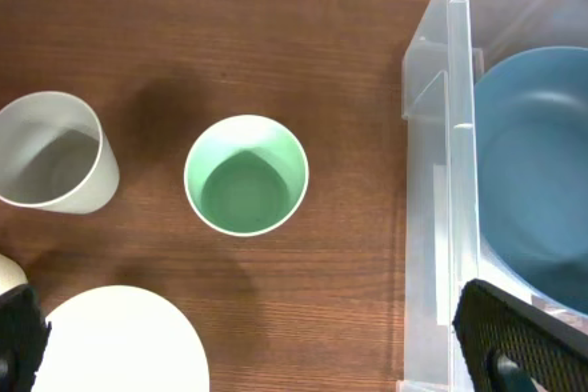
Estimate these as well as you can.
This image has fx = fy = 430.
Would a robot that believes the green cup near (247, 163) is further left than the white cup near (48, 167) in this view be mistaken? yes
Seen through the front of a slide of this image, which side holds the white cup near (48, 167), right or left? left
